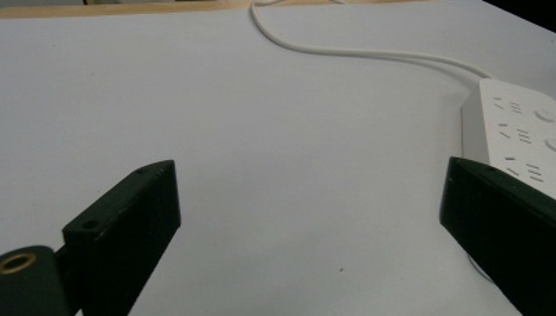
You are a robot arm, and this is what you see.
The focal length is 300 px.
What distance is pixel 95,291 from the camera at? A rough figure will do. 0.06m
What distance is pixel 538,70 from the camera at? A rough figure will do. 0.38m
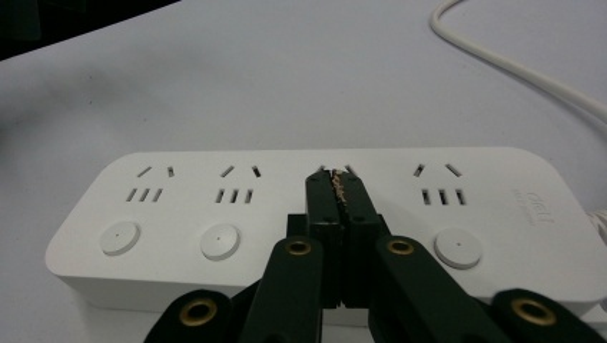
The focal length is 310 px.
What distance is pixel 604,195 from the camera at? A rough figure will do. 0.14m
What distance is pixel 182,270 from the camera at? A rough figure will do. 0.11m
